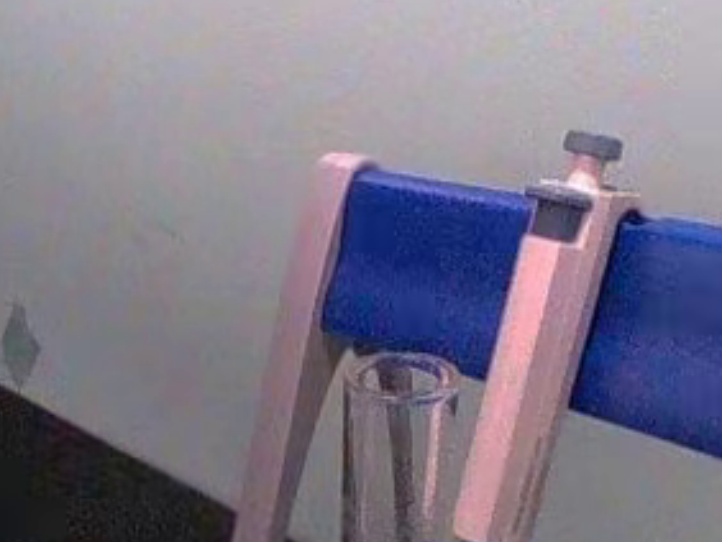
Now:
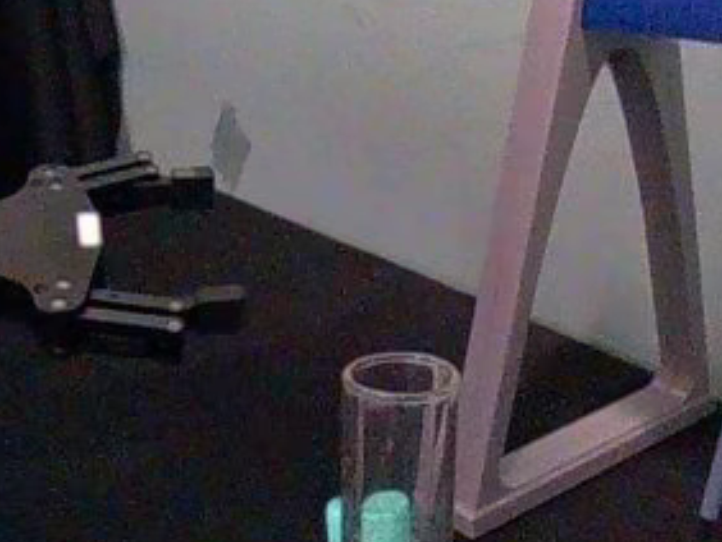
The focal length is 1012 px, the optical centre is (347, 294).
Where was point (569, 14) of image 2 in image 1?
[310, 319]
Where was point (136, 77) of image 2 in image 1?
out of view
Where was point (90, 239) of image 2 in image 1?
out of view
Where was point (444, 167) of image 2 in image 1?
[221, 393]
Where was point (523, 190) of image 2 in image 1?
[268, 472]
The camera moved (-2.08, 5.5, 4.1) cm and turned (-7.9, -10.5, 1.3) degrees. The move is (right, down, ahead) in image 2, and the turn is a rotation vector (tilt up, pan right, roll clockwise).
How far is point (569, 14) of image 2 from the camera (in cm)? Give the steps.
Same point in image 1: (310, 319)
Lens distortion: small
Corrected for the turn = (310, 319) rotated by (7.9, 10.5, -1.3) degrees = (496, 177)
Parallax in y = 177 − 14 = 163 px
Pixels from centre = 177 − 294 = -117 px
Depth = (focal length × move down − pixels from centre × move ahead) ÷ parallax = (1012 × 5.5 − (-117) × 4.1) ÷ 163 = (5566 − (-479.7)) ÷ 163 = 6045.7 ÷ 163 = 37.1 cm
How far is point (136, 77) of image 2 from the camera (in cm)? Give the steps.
Same point in image 1: out of view, so can't triangulate
Estimated depth ≈ 97.8 cm
